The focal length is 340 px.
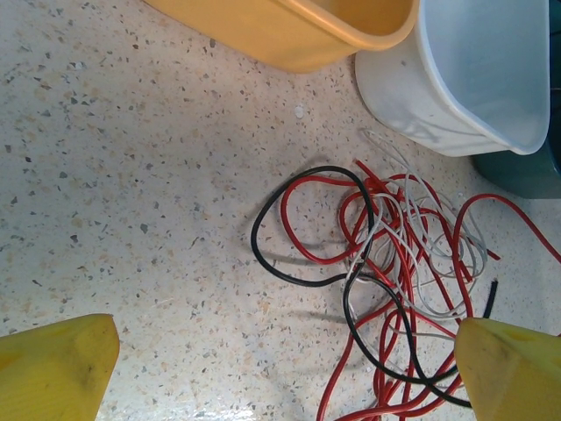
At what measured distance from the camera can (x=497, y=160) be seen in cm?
30.6

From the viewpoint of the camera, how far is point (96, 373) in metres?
0.085

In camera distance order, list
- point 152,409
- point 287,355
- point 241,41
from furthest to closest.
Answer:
point 287,355
point 241,41
point 152,409

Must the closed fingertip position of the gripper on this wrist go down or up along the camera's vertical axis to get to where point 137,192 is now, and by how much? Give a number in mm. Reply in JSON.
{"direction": "up", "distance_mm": 42}

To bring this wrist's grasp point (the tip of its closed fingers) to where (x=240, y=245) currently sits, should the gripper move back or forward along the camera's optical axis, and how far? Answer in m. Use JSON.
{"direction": "forward", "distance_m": 0.088}

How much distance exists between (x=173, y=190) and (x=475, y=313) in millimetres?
290

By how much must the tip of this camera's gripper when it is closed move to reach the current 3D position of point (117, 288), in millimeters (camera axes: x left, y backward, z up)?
(72, -53, 1)

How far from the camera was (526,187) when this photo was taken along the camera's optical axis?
323 millimetres

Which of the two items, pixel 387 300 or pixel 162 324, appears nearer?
pixel 162 324

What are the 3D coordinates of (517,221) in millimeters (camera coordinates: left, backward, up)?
(-264, -376, -13)

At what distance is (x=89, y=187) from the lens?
0.472 feet

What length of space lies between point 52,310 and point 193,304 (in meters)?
0.058

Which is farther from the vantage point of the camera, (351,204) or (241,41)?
(351,204)

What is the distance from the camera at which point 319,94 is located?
0.733 feet

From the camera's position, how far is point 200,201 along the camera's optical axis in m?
0.171

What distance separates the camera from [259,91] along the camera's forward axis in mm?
197

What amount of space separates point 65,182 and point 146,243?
0.041 metres

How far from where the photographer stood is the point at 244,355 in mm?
176

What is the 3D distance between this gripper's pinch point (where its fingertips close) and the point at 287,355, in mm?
109

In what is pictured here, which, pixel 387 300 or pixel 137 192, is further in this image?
pixel 387 300

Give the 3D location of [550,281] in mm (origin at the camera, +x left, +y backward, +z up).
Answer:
(-332, -414, -87)

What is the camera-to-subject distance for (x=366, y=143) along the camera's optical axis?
0.246 metres

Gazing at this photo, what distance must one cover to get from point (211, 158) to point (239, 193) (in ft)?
0.077

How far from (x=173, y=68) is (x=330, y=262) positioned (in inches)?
5.42

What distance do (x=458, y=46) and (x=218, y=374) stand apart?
34.2 cm

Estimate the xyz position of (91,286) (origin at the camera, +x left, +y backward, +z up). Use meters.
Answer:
(0.078, -0.141, -0.032)

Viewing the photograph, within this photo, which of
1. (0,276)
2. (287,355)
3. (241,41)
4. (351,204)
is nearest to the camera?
(0,276)
